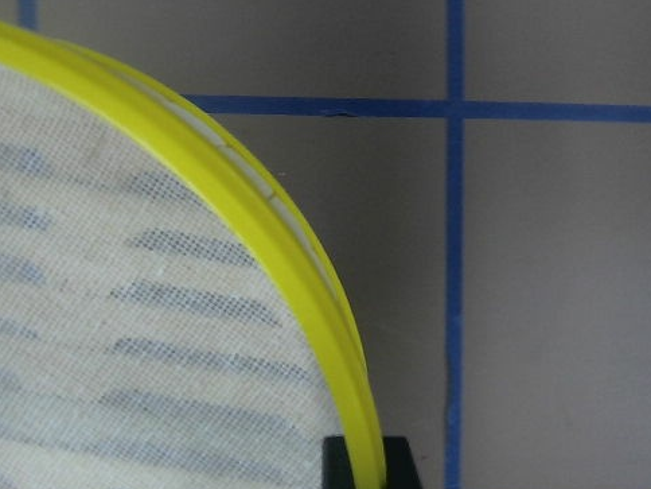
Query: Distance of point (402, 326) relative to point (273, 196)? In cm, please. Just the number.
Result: 24
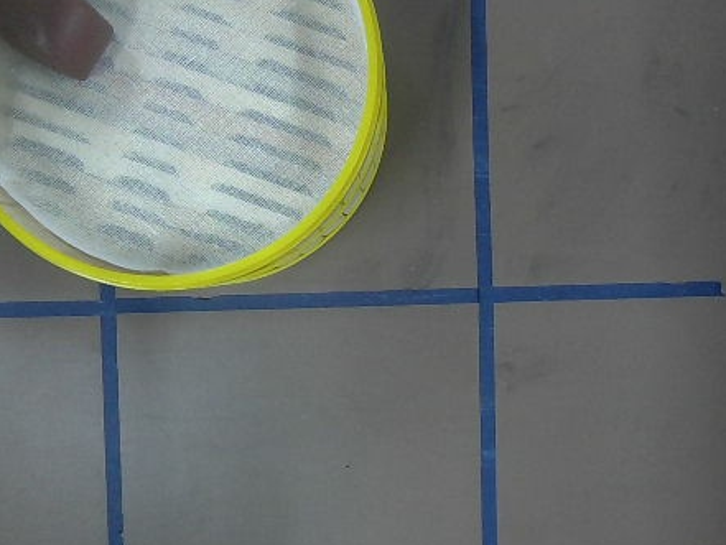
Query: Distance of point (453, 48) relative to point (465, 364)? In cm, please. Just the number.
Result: 20
